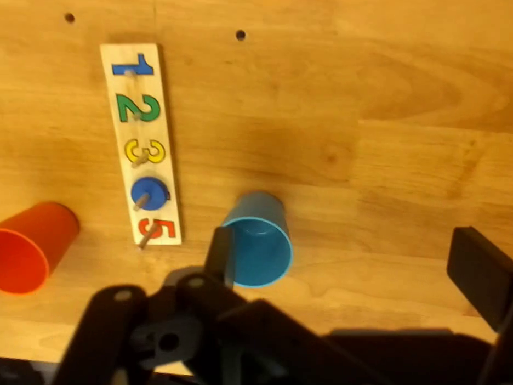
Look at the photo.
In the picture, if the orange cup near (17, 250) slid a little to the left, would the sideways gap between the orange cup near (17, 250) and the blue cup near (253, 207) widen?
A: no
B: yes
B
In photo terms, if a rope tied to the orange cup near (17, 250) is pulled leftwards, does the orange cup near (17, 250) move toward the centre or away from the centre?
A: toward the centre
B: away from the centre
B
